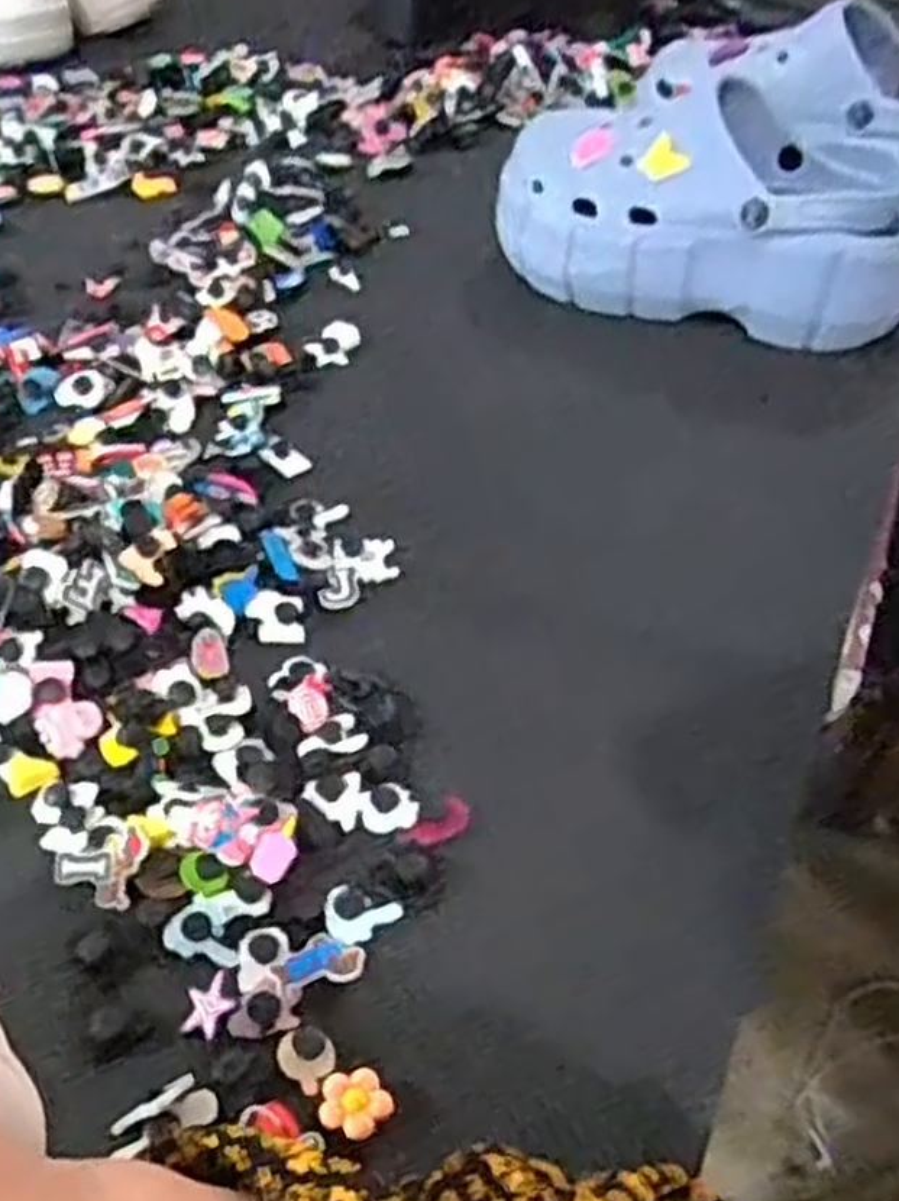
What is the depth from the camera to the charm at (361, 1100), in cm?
38.3
